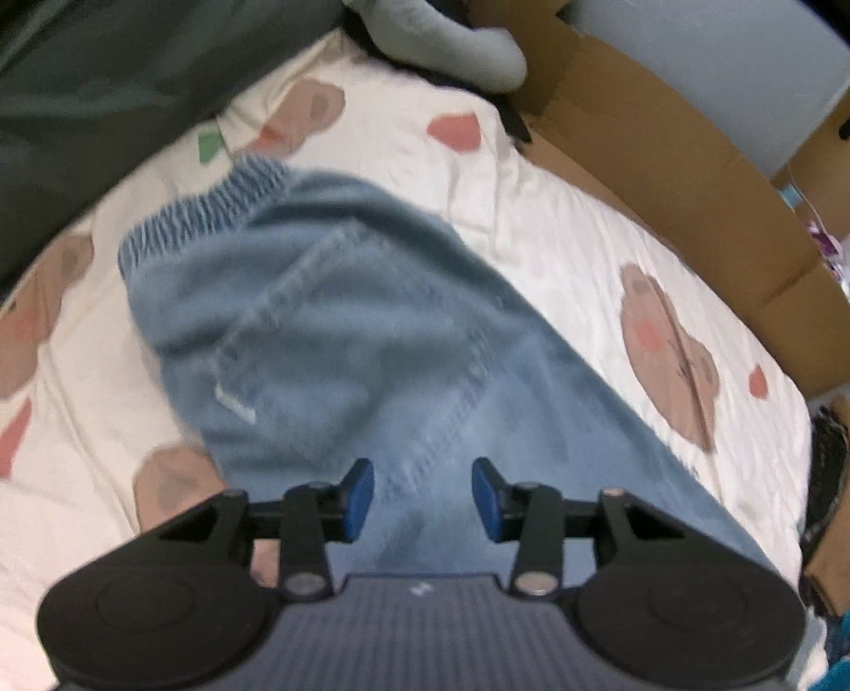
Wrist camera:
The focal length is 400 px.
Would a 0.07m slot accommodate the back pocket at (358, 356) widthwise? No.
If you stretched a string from the back pocket at (358, 356) straight to the brown cardboard box at (591, 101), how long would it be? Reply in plain English. The distance is about 0.586m.
Say the depth of the back pocket at (358, 356). Reply in plain English. Roughly 0.232m.
